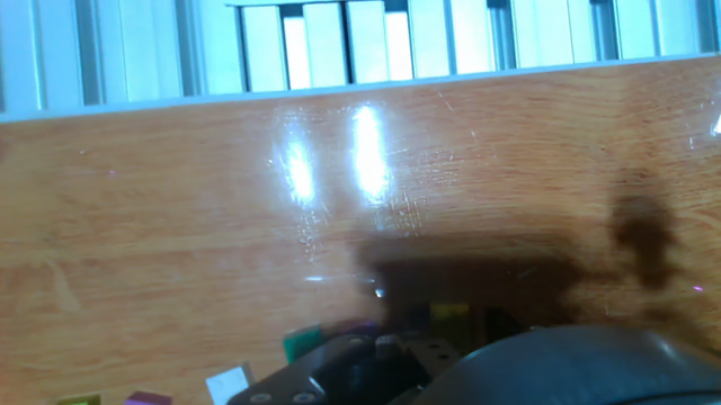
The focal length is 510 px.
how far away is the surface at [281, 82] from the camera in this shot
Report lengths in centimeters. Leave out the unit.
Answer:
22.7
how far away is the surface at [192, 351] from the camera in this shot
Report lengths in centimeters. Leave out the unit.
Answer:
22.4
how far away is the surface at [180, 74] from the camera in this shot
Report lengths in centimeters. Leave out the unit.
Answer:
22.7
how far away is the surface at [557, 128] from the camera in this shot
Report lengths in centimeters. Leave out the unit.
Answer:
22.4
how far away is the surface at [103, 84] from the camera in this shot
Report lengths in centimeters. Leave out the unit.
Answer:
22.6
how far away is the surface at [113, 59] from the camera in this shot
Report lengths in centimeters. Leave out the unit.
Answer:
22.7
